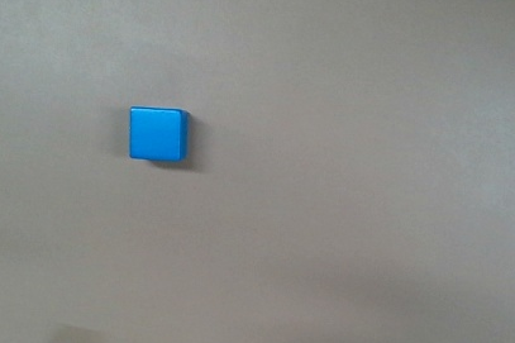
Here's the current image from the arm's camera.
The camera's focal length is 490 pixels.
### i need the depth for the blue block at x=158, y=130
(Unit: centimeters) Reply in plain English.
The image puts the blue block at x=158, y=130 at a depth of 48.0 cm.

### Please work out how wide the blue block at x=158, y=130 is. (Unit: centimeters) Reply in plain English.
The blue block at x=158, y=130 is approximately 5.4 cm in width.

